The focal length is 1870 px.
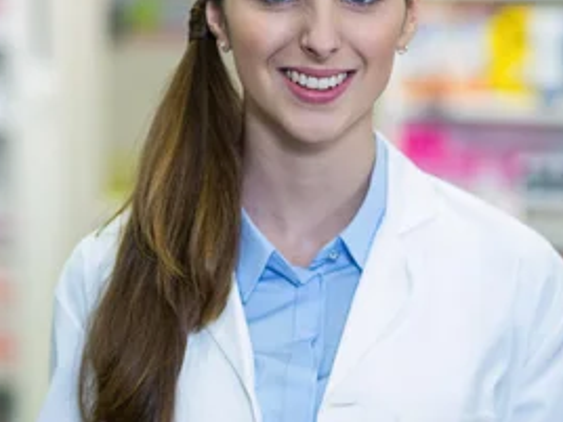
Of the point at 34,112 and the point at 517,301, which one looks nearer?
the point at 517,301

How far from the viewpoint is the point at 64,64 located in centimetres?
661

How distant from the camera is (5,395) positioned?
22.6 ft

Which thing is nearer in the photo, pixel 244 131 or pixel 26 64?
pixel 244 131

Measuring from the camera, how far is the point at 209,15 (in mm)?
1962

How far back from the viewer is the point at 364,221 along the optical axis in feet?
6.47

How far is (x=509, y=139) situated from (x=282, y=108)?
4.38 meters

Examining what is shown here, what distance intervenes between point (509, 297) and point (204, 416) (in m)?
0.33

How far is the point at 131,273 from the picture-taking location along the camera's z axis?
196 cm

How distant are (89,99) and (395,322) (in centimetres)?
496

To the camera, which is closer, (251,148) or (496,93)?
(251,148)

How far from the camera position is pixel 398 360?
1.89 metres

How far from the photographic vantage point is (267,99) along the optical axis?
187 cm

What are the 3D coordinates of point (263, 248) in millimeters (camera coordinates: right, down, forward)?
(-19, 40, 1962)

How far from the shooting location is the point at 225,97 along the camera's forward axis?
2.05m

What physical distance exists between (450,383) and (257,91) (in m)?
0.35

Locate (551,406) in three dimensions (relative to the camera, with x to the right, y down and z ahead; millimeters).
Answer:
(273, 197, 1892)

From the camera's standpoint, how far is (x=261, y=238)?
6.46 ft

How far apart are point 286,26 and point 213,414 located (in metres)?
0.40

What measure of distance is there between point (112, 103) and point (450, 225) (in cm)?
533

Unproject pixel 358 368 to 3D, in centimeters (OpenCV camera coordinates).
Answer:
(8, 16, 188)
